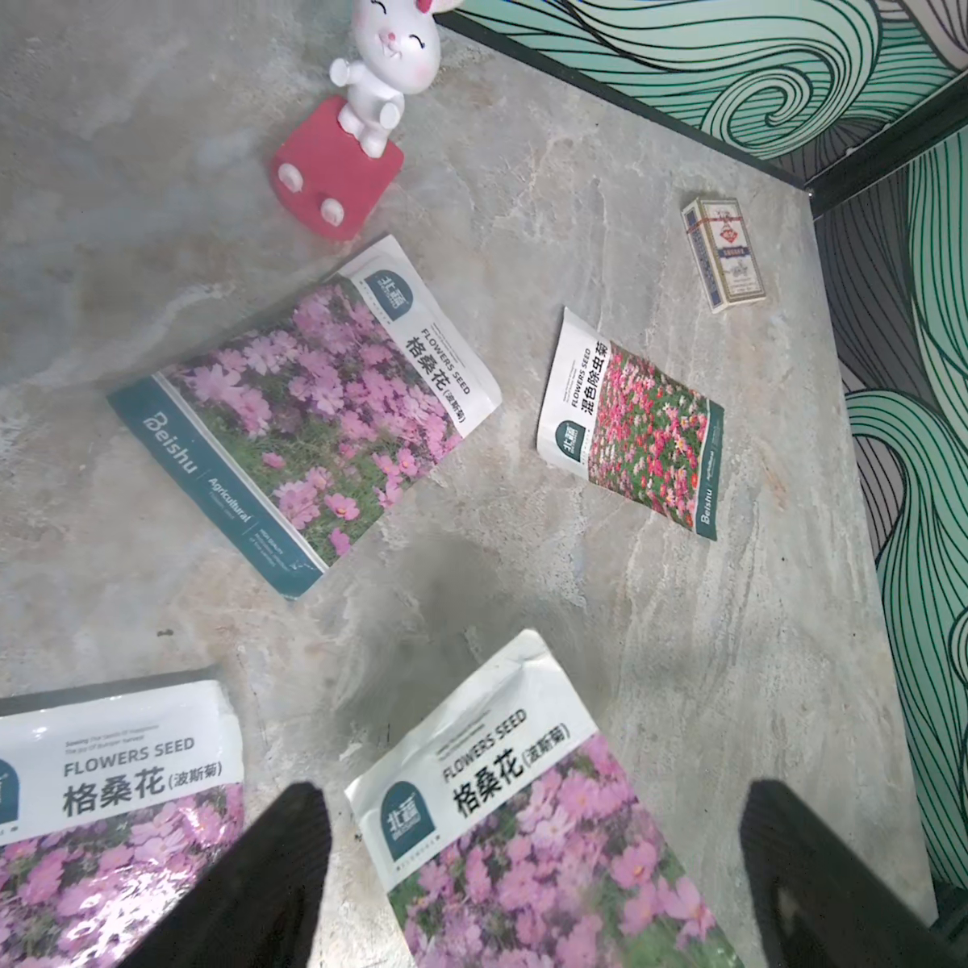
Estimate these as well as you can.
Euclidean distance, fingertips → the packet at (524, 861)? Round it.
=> 13 centimeters.
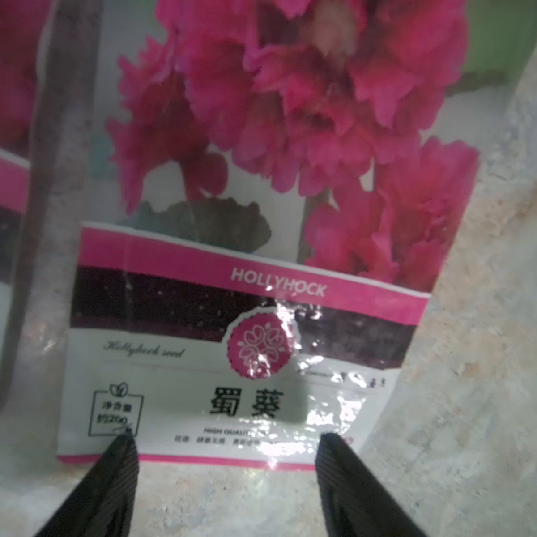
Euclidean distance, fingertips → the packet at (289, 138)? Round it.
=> 9 centimeters.
